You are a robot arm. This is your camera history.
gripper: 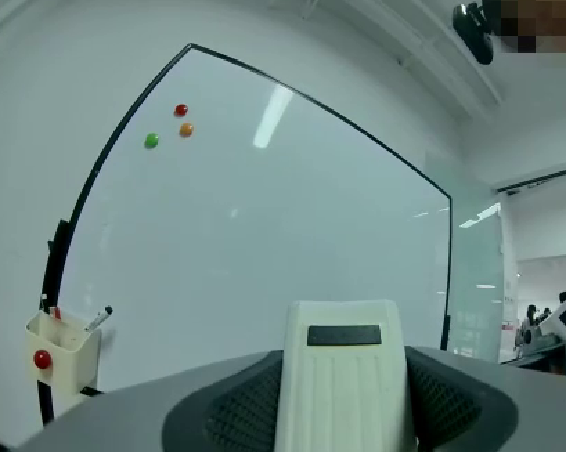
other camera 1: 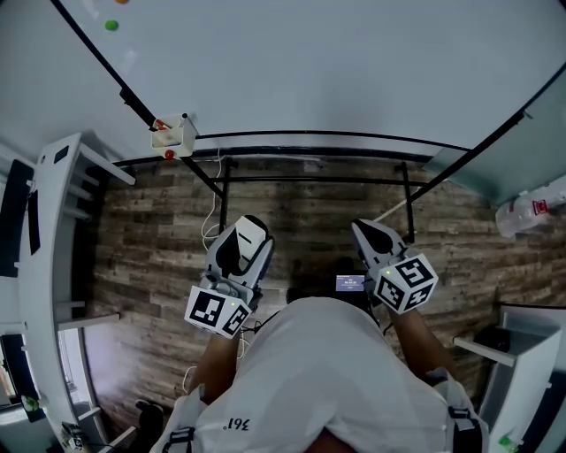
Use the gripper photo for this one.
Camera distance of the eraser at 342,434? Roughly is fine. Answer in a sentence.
I'd estimate 5 cm.

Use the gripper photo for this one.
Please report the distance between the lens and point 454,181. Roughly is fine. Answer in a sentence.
Point 454,181 sits about 131 cm away.

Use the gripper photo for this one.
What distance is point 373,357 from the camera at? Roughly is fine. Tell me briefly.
Depth: 6 cm.

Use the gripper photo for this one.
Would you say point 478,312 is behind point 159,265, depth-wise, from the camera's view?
Yes.

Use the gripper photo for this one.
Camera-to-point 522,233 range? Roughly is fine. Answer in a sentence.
I'd say 186 cm.

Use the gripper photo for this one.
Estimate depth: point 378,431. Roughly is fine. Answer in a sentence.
Its depth is about 5 cm.

